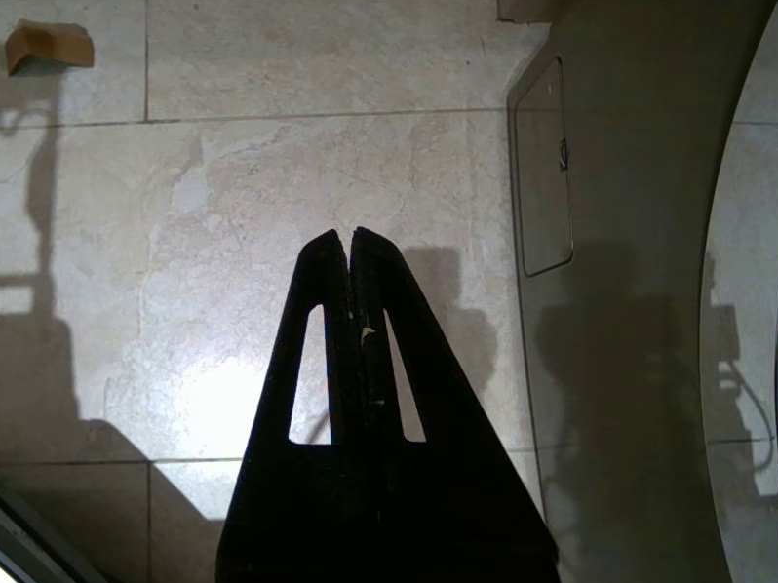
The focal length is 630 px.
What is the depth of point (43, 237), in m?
0.62
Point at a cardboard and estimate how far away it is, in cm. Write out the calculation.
Pixel: (47, 41)
Opposite edges: (5, 48), (91, 39)
Span in pixels = sqrt((91 - 5)**2 + (48 - 39)**2) = 86 px
Physical span ~ 8.3 cm
Depth = focal length * physical span / span in pixels = 630 * 8.3 / 86 = 60.8 cm
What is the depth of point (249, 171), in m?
0.62
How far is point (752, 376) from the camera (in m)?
0.27
